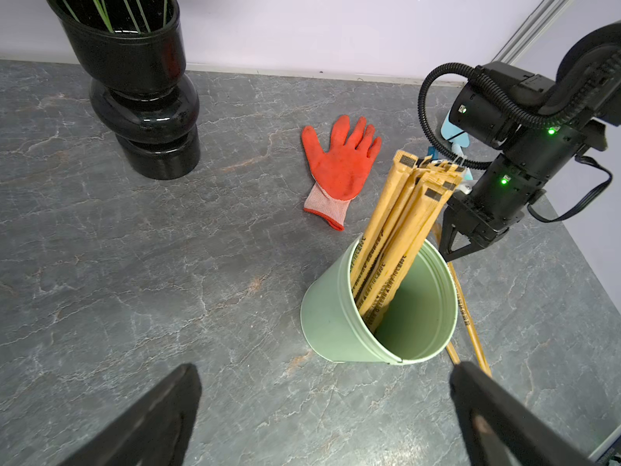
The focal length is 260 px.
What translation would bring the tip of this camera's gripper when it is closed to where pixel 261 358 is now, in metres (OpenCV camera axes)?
(-0.060, 0.085, 0.209)

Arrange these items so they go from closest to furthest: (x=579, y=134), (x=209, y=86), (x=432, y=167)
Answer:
1. (x=432, y=167)
2. (x=579, y=134)
3. (x=209, y=86)

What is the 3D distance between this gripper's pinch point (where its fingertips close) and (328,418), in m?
0.253

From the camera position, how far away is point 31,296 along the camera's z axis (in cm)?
27.5

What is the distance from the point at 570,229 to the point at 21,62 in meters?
1.012

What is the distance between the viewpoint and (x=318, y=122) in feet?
1.568

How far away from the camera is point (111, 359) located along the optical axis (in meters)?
0.271

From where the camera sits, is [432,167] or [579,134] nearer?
[432,167]

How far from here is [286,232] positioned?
14.79 inches

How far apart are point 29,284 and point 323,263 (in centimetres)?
32.0

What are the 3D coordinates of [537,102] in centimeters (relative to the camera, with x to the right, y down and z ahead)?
(20.0, -10.7, 22.1)

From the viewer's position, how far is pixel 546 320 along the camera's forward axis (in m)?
0.441

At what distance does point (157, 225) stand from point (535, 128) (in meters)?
0.416

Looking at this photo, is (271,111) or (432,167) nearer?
(432,167)

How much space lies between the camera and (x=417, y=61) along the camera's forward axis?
0.607 m

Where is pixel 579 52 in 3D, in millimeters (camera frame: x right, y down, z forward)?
(208, -131, 192)

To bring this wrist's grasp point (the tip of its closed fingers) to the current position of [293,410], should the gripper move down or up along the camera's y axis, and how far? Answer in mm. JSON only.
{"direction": "down", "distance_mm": 135}

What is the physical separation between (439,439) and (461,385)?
31.9cm

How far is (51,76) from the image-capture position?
373 millimetres

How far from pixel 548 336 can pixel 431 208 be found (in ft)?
1.460

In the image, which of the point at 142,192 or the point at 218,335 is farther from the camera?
the point at 142,192

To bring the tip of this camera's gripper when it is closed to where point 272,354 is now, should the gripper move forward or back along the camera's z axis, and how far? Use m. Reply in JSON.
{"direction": "forward", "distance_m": 0.214}

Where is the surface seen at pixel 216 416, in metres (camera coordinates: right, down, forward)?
(-0.096, 0.176, 0.275)

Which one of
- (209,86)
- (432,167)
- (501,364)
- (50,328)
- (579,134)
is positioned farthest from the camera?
(209,86)

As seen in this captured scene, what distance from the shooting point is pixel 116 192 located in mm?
336

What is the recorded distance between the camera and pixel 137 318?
0.953 ft

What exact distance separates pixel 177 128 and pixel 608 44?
38.1 cm
